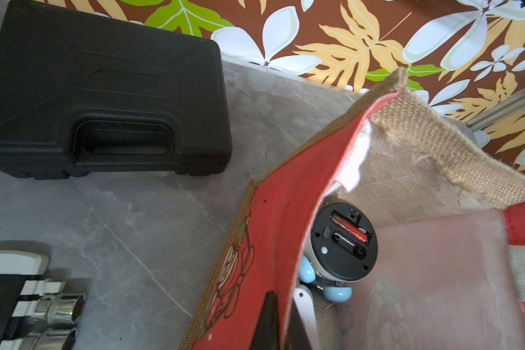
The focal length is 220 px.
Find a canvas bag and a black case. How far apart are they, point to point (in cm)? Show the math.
Canvas bag: pixel (470, 302), depth ≈ 19.1 cm
Black case: pixel (103, 95), depth ≈ 24.1 cm
Difference in the image plane ≈ 40.5 cm
Depth difference = 24.1 - 19.1 = 5.0 cm
Total distance = sqrt(difference in the image plane^2 + depth difference^2) = sqrt(40.5^2 + 5.0^2) = 40.8 cm
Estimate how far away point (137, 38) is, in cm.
28.3
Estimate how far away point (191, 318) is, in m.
0.257
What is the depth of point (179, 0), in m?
0.354
